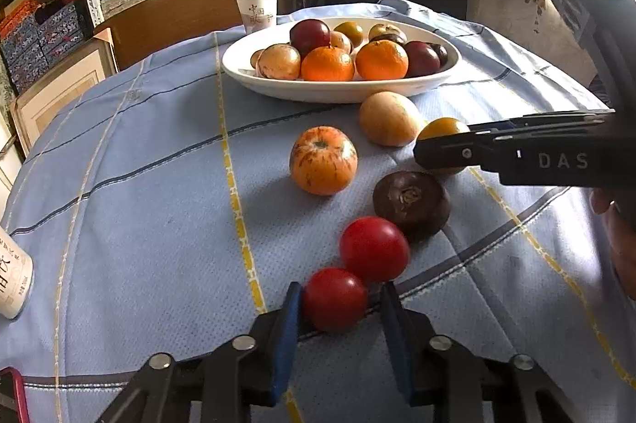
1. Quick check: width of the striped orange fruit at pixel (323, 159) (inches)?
1.5 inches
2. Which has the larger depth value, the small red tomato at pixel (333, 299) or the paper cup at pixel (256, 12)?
the paper cup
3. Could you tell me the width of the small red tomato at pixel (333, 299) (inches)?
1.0 inches
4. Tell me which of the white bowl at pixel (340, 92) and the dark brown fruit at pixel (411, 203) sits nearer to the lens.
the dark brown fruit
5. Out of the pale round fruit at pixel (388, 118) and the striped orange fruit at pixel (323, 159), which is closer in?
the striped orange fruit
